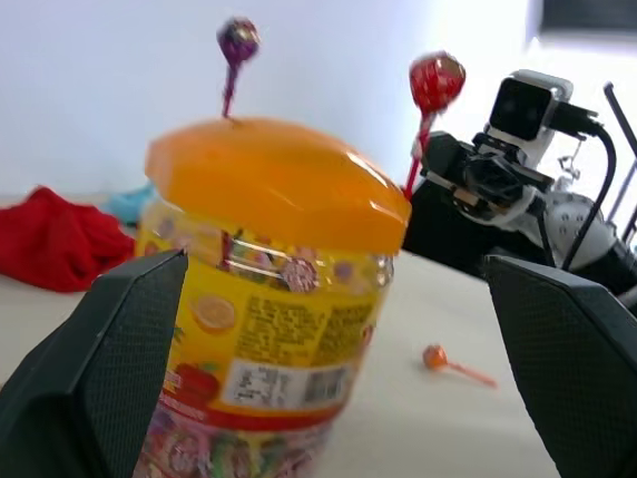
In camera coordinates, the point at (x=290, y=348) has a depth of 17.9 cm.
The direct distance between the point at (x=253, y=267) and the point at (x=505, y=123) works out to 24.9 cm.
The distance from the camera to the point at (x=253, y=267) comes out to 17.1 cm.
The point at (x=254, y=36) has a depth from the camera of 22.2 cm.
Relative to the camera, the point at (x=505, y=123) sits at a depth of 33.0 cm.
Looking through the camera, the point at (x=296, y=386) is about 18.6 cm away.
Taking depth into account, the point at (x=296, y=386) and the point at (x=254, y=36) are 17.1 cm apart.
The estimated distance from the point at (x=290, y=348) to the point at (x=294, y=381) is 1.7 cm.
